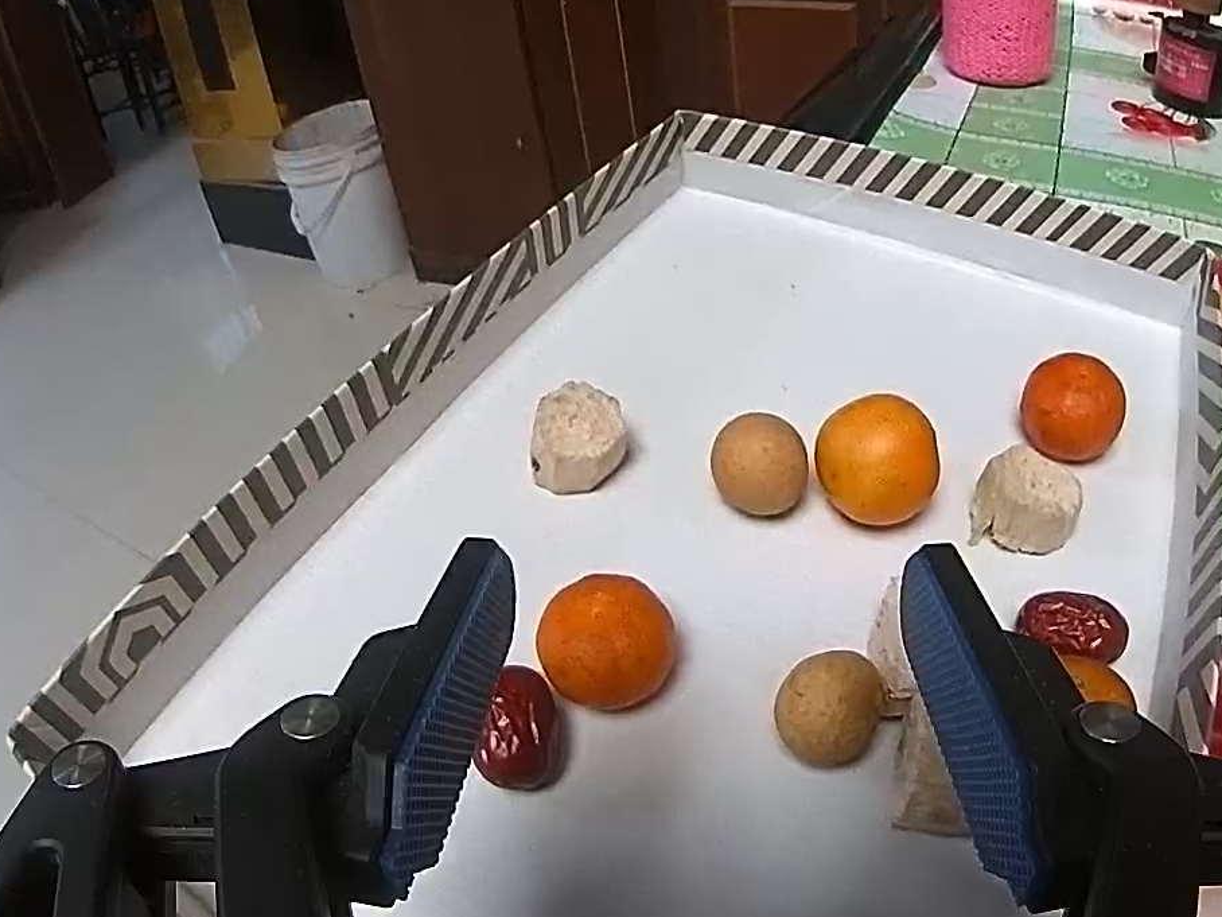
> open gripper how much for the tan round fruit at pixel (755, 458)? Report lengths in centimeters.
Just about 2.6 centimeters.
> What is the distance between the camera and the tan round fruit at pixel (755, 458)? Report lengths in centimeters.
Roughly 21.3 centimeters from the viewpoint.
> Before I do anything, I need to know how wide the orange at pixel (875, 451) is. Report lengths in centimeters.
Best guess: 3.2 centimeters.
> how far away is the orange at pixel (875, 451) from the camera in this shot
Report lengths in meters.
Somewhere near 0.204 meters.
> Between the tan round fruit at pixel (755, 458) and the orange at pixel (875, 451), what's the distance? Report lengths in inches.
Estimated: 1.2 inches.
